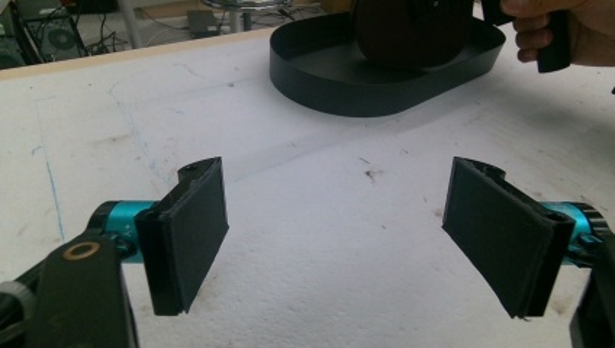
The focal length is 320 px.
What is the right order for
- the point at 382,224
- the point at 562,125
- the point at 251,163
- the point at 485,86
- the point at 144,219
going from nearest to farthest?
1. the point at 144,219
2. the point at 382,224
3. the point at 251,163
4. the point at 562,125
5. the point at 485,86

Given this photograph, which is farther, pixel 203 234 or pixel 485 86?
pixel 485 86

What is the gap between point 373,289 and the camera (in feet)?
0.499

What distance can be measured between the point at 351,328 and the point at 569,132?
26.8cm

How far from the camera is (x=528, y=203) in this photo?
7.3 cm

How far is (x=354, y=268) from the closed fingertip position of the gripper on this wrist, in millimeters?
63

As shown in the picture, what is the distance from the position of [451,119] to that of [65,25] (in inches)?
59.62

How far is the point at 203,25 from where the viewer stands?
205.4cm

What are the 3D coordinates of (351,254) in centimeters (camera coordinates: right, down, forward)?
(2.3, 4.2, 16.6)

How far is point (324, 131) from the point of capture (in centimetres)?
24.4

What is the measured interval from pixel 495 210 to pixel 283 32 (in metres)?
0.292

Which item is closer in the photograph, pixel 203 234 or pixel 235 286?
pixel 203 234

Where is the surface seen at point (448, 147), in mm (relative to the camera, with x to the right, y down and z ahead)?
(109, -21, 242)

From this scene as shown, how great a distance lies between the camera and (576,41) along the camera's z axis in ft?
0.893

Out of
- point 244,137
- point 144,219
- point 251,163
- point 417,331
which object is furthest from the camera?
point 244,137

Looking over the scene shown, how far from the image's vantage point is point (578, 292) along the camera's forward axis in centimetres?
15.9

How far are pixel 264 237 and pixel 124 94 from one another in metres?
0.189

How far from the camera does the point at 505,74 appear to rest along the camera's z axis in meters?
0.351

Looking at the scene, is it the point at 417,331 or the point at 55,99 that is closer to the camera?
the point at 417,331

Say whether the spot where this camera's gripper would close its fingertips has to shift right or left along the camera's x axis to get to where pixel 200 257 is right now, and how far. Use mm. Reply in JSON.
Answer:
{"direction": "left", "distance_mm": 38}

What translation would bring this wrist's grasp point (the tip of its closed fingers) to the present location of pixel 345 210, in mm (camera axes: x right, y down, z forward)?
(13, 14, 73)

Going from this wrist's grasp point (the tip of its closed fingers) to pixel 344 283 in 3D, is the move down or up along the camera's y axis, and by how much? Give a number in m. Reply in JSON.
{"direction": "down", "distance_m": 0.046}

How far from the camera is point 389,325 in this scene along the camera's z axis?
0.460 ft

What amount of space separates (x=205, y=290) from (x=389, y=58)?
28.3 cm

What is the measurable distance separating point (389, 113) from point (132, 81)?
228 millimetres

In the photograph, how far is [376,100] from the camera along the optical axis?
0.831ft

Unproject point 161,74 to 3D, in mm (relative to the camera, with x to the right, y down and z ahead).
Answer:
(-136, -93, 291)
